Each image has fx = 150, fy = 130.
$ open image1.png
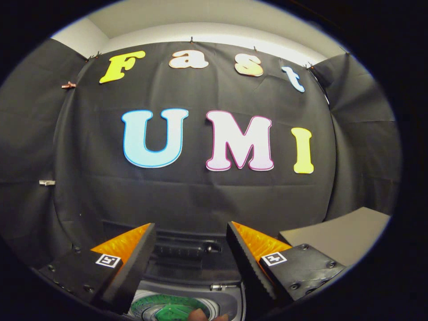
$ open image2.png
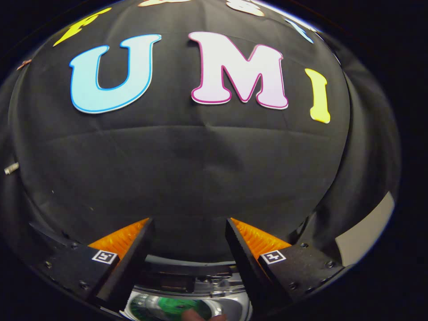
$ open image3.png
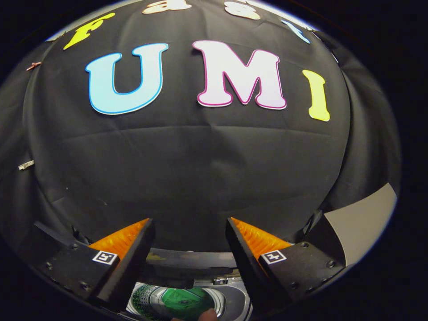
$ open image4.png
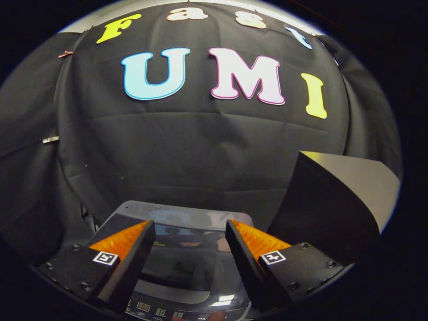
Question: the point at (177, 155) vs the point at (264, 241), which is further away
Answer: The point at (177, 155)

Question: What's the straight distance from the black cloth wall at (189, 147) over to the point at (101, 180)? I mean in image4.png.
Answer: 53.4 cm

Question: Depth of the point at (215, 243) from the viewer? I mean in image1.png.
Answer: 24.7 cm

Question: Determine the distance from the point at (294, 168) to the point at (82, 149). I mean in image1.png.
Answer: 115.4 cm

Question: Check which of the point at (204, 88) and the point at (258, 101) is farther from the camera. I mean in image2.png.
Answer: The point at (258, 101)

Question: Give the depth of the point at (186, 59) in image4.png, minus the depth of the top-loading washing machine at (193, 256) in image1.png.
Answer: 24.2 cm

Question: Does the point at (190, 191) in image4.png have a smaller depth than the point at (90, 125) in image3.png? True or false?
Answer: False

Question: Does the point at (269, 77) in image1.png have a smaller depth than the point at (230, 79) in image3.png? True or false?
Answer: False

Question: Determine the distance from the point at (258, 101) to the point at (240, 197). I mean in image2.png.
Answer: 39.7 cm

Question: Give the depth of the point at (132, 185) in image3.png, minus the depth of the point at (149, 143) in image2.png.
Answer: 10.2 cm

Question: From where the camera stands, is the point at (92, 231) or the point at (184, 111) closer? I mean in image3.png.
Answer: The point at (184, 111)

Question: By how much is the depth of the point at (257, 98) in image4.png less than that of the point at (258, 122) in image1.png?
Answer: 14.5 cm

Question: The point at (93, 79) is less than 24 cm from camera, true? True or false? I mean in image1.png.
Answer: False

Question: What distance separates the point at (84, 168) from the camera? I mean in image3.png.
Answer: 41.8 cm

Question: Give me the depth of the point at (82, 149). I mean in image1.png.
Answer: 52.9 cm

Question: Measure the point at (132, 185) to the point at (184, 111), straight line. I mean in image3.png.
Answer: 36.6 cm

